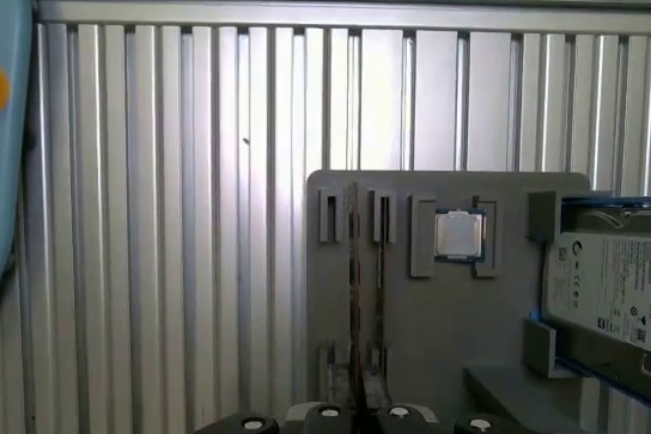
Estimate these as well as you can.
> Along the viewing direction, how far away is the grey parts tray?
34.2 cm
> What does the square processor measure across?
3.3 cm
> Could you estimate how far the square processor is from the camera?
32.9 cm
